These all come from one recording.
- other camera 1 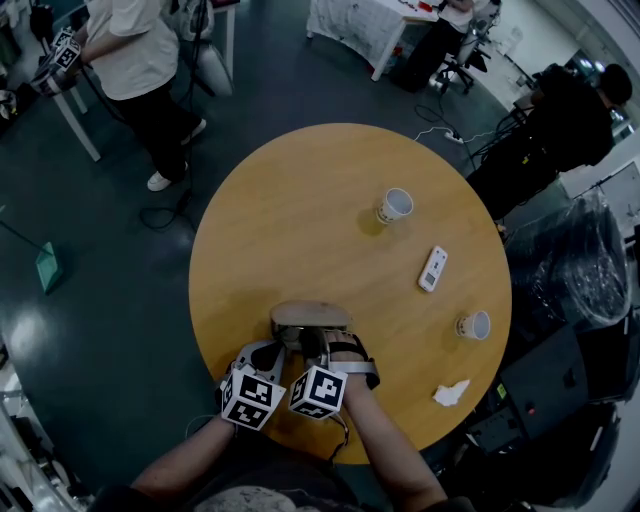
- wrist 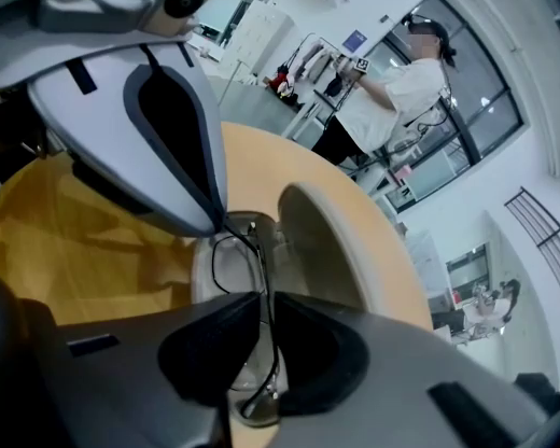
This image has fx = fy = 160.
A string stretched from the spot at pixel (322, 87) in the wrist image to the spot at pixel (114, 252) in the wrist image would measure 4.15 metres.
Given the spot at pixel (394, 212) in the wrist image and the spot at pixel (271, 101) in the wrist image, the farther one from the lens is the spot at pixel (394, 212) in the wrist image.
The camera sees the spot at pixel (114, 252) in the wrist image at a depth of 0.10 metres.
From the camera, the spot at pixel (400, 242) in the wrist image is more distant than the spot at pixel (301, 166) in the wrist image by 0.19 metres.
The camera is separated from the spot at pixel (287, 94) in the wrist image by 2.94 metres.
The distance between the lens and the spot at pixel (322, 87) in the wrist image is 2.82 metres.
